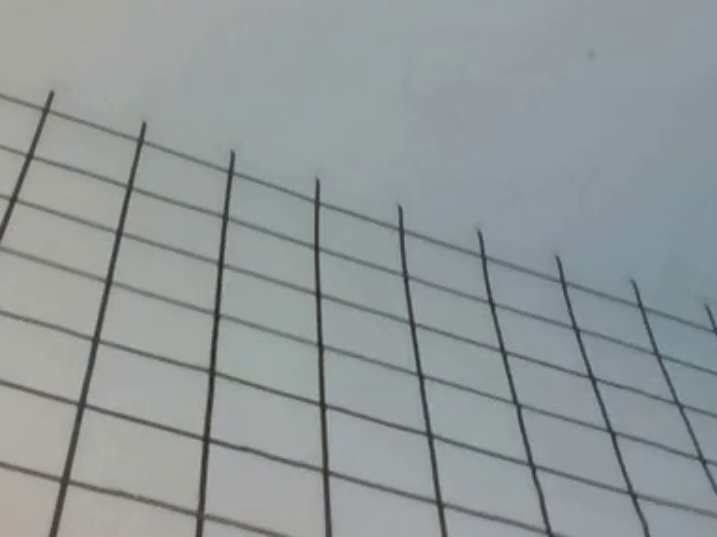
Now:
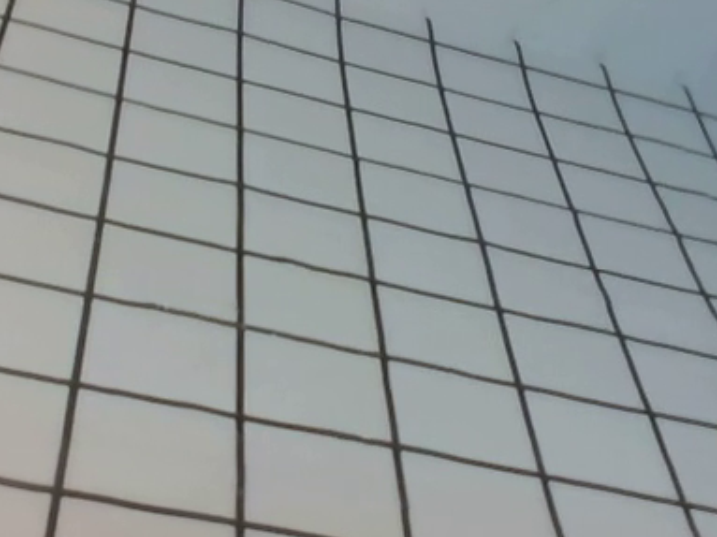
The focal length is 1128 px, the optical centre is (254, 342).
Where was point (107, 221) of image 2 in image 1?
[88, 406]
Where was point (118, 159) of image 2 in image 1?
[103, 344]
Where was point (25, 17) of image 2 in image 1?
[30, 199]
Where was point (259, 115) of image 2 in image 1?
[236, 300]
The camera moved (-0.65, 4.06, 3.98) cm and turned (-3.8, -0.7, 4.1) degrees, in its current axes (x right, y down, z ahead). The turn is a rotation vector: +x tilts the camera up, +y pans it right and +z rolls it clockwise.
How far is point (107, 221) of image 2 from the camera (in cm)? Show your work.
Match in image 1: (88, 406)
Lens distortion: small
With the camera's turn undone = (88, 406) rotated by (3.8, 0.7, -4.1) degrees = (105, 342)
Shift in y = 342 - 221 = 121 px
Pixels from centre = 342 - 342 = 0 px
Depth = (focal length * move down - pixels from centre * move ahead) / shift = (1128 * 4.06 - 0 * 3.98) / 121 = (4579.68 - 0) / 121 = 4579.68 / 121 = 37.8 cm
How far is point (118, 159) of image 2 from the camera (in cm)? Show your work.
Match in image 1: (103, 344)
Lens distortion: small
With the camera's turn undone = (103, 344) rotated by (3.8, 0.7, -4.1) degrees = (115, 280)
Shift in y = 280 - 159 = 121 px
Pixels from centre = 280 - 342 = -62 px
Depth = (focal length * move down - pixels from centre * move ahead) / shift = (1128 * 4.06 - (-62) * 3.98) / 121 = (4579.68 - (-246.76)) / 121 = 4826.44 / 121 = 39.9 cm
